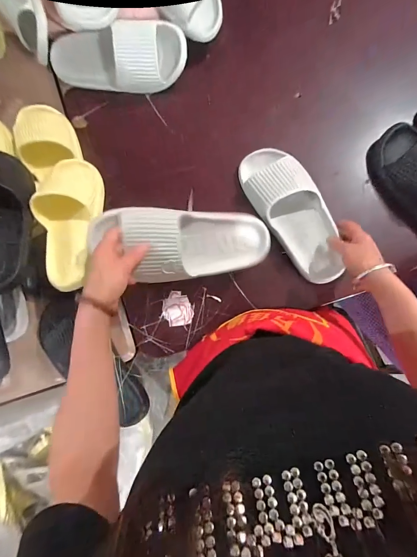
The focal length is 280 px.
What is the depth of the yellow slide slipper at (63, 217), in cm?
48.0
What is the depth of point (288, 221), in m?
0.475
